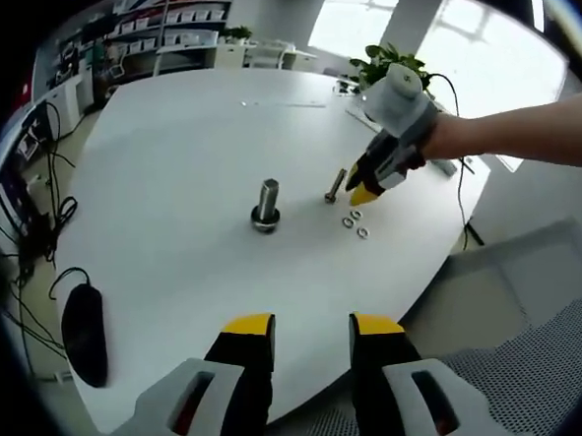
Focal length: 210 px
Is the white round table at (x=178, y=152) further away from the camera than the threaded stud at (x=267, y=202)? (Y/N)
Y
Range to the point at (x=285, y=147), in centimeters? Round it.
41 centimeters
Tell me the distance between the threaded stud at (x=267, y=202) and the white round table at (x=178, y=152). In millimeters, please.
230 millimeters
